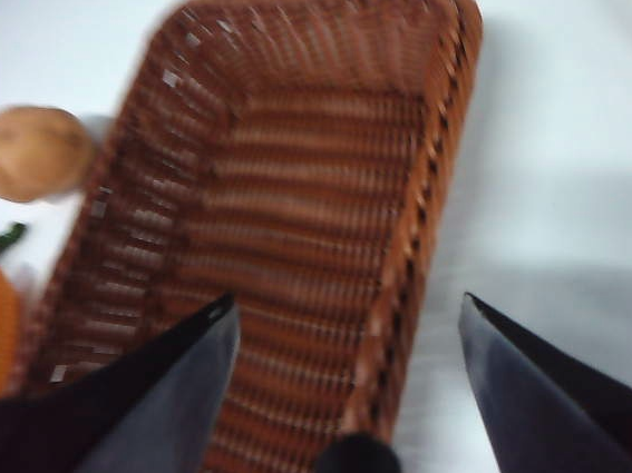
[request] From the camera, how far is the smooth tan oval toy potato at (40, 147)?
[reply] 12.4 inches.
[request] In image terms, is the smooth tan oval toy potato at (40, 147) left of the end effector? Return a boolean.
[reply] True
[request] left shift needed to align gripper with the reddish-brown wicker basket at (272, 169)? Return a boolean.
[reply] True
[request] How far should I advance the hand so its fingertips are level with the reddish-brown wicker basket at (272, 169)?
[reply] 7.2 inches.
